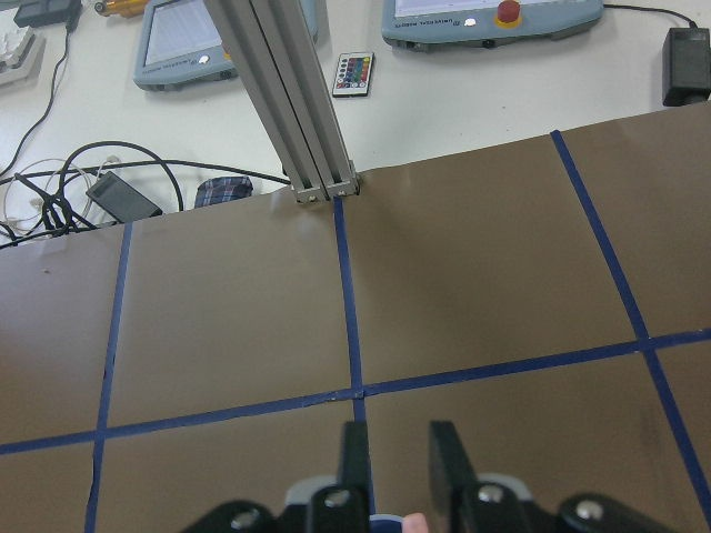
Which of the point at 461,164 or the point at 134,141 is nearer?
the point at 461,164

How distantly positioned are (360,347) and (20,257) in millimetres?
429

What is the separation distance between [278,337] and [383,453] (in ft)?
0.48

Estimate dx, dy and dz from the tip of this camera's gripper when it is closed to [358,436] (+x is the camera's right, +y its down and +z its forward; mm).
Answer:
(-12, -10, -15)

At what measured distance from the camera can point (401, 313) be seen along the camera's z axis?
1.570ft

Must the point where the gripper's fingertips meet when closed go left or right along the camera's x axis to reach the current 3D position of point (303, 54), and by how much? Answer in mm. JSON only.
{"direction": "left", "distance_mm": 53}

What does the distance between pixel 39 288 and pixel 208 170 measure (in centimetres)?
25.4

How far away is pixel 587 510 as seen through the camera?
0.10 meters

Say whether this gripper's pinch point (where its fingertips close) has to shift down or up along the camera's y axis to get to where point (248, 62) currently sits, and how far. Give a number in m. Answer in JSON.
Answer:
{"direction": "up", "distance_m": 0.214}

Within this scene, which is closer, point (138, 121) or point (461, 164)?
point (461, 164)

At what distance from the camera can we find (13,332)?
0.56 metres

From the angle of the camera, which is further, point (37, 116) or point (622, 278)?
point (37, 116)

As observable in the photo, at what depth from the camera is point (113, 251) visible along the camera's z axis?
0.58 m

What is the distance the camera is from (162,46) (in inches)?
32.38

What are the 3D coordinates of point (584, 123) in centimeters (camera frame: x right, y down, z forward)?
(27.9, -17.6, 63.5)

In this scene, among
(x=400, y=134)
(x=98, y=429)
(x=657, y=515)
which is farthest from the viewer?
(x=400, y=134)

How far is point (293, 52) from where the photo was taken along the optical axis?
39.6 centimetres

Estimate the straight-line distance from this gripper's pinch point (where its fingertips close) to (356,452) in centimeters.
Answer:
2.8

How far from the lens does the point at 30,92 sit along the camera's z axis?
2.887ft

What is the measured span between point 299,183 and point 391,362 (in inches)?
8.02

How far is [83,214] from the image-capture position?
69.5cm

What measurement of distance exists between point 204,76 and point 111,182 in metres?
0.22

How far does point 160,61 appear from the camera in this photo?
80.6 cm

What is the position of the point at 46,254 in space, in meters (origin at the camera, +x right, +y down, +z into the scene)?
(-0.363, -0.014, 0.600)

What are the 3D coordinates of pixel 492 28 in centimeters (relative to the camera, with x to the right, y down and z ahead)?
(18.3, -32.3, 69.9)

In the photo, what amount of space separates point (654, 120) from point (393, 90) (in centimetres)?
33.5

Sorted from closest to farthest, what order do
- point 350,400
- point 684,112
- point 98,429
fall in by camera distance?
1. point 350,400
2. point 98,429
3. point 684,112
